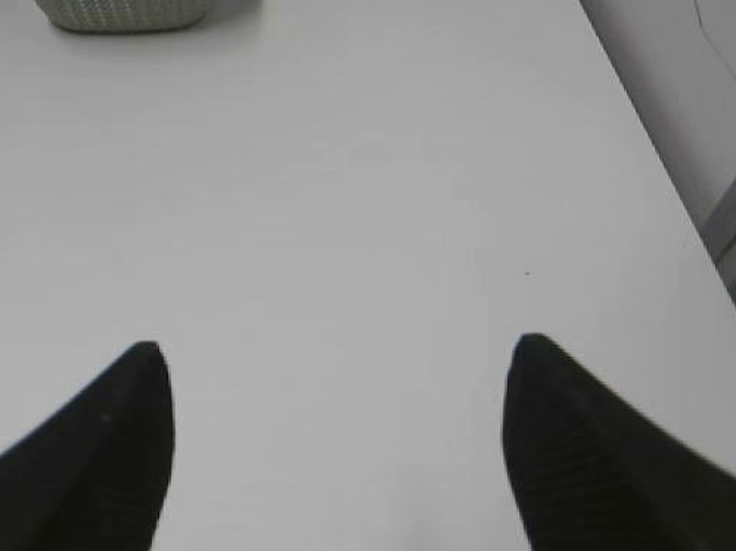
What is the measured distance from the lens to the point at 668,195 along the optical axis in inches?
17.95

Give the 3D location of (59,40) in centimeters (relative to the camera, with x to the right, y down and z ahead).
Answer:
(-22.1, -16.8, 51.0)

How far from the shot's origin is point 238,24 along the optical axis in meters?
0.531

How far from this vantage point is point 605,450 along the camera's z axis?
0.282 feet

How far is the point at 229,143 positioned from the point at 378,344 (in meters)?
0.173

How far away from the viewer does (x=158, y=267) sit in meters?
0.404

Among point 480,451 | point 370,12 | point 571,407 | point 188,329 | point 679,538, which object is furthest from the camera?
point 370,12

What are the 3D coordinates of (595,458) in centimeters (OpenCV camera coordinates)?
(2.7, 2.2, 8.8)

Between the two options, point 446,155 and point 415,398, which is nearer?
point 415,398

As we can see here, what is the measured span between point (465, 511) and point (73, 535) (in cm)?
27.8

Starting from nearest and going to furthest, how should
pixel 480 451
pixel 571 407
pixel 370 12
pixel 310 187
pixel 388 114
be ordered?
pixel 571 407 → pixel 480 451 → pixel 310 187 → pixel 388 114 → pixel 370 12

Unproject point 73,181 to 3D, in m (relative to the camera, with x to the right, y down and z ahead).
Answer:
(-0.180, -0.057, 0.437)

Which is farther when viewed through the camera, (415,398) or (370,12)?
(370,12)

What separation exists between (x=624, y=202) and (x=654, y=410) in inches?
5.42

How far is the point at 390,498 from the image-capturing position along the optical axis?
33.7 centimetres

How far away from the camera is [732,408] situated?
0.374 m

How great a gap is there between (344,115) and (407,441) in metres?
0.230

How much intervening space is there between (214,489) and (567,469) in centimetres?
26.6

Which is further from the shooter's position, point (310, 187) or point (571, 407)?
point (310, 187)

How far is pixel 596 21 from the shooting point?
0.608 m

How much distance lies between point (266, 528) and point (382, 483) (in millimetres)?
56

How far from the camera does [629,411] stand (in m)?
0.095

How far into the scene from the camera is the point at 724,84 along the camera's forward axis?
1.539 feet
